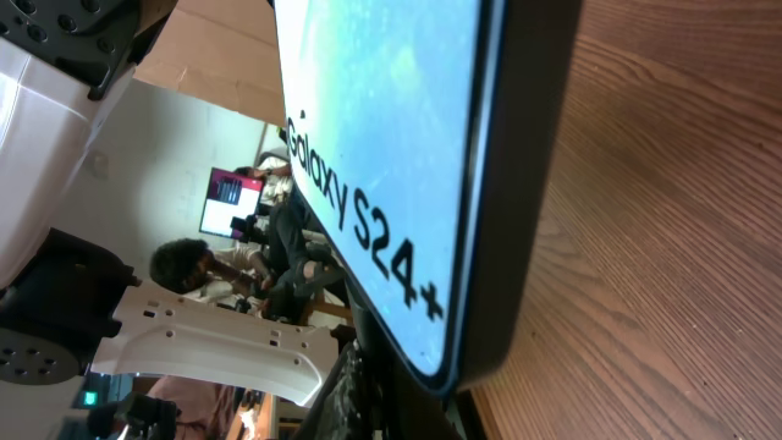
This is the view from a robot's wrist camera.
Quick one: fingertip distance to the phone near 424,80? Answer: Approx. 7.6 centimetres
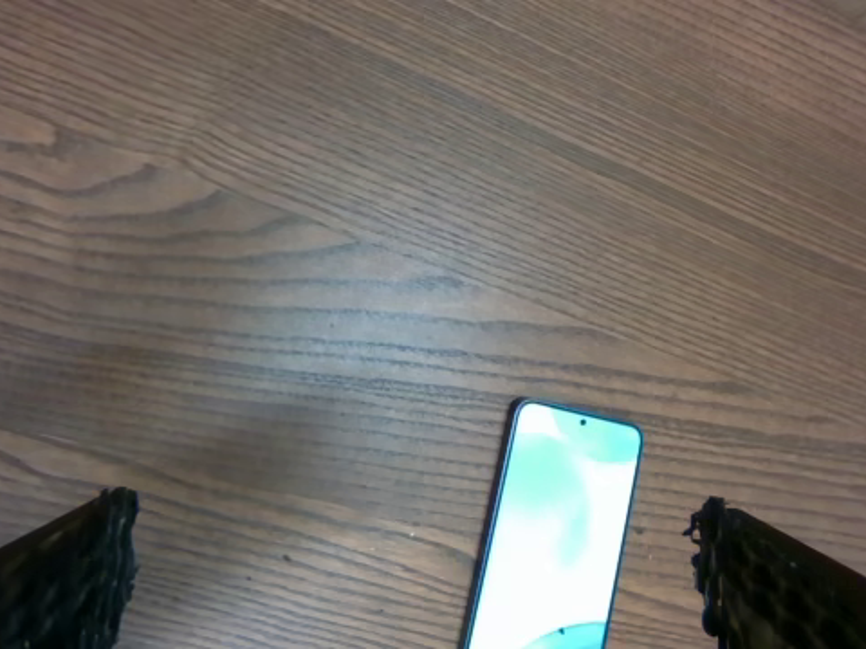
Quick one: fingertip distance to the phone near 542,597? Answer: Approx. 22.3 centimetres
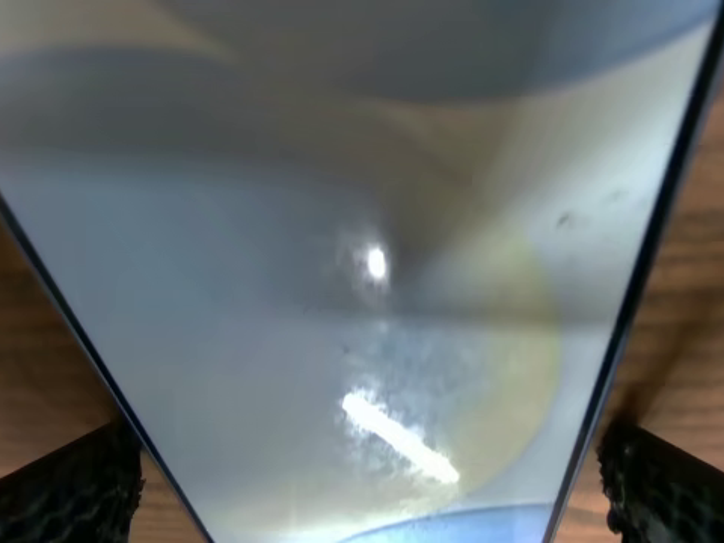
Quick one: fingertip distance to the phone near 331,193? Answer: Approx. 5.8 centimetres
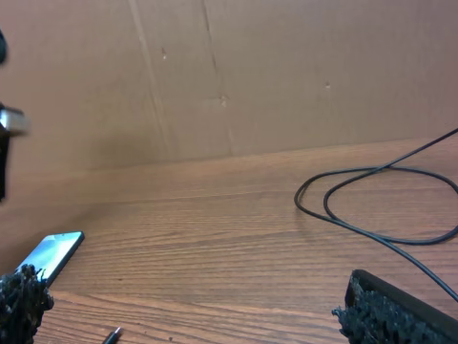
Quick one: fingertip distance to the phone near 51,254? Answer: Approx. 43.3 centimetres
